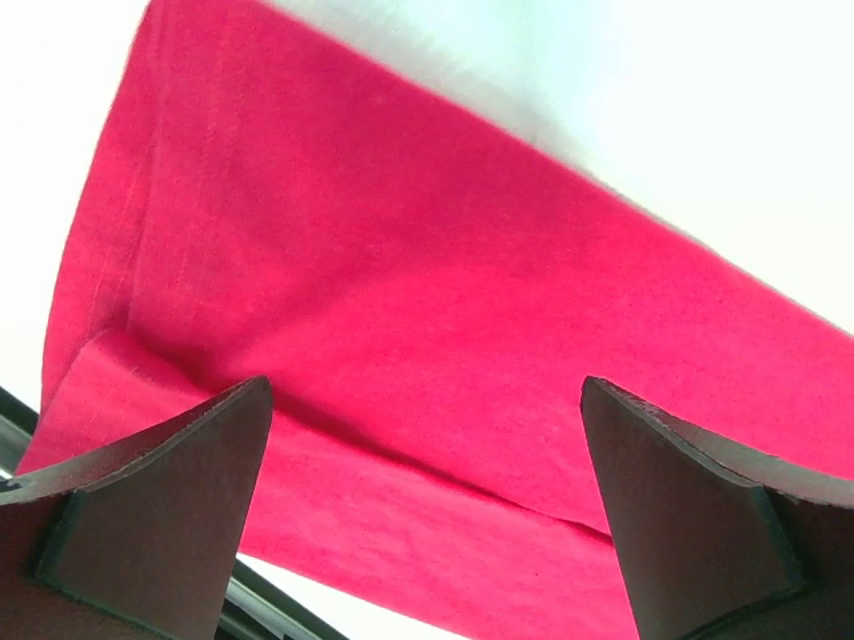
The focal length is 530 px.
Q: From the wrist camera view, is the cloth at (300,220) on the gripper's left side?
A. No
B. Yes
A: B
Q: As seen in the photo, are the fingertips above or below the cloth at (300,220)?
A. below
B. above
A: A
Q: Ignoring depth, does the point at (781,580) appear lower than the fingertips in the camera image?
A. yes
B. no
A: A
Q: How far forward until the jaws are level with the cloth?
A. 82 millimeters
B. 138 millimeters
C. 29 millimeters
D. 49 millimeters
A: D
